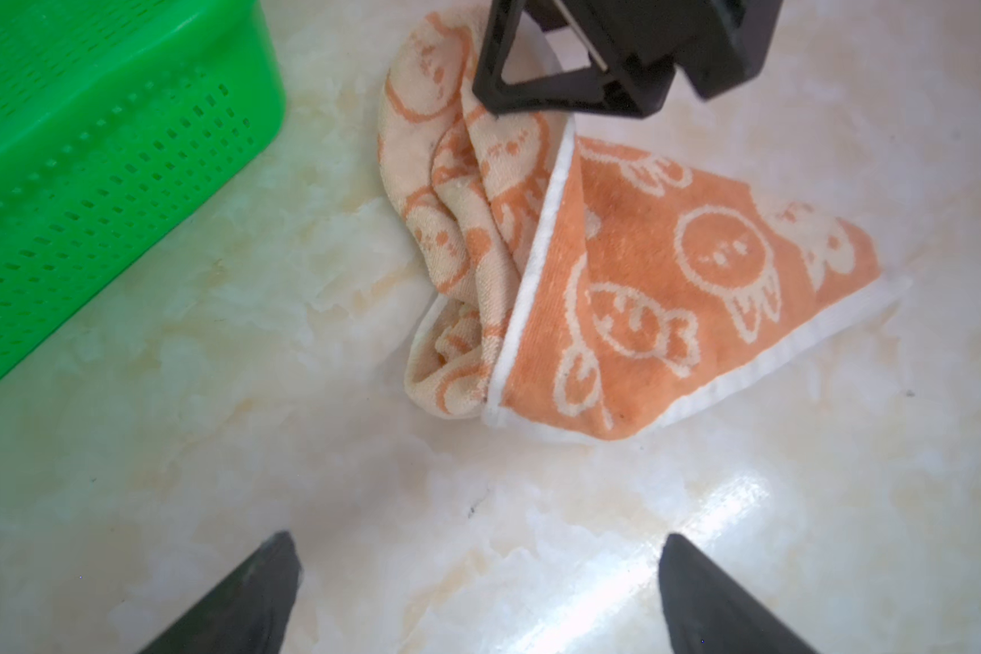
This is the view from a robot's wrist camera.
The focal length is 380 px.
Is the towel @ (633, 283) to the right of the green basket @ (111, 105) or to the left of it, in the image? right
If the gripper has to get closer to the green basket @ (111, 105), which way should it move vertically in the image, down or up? up
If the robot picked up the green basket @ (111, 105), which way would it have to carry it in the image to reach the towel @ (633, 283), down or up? down
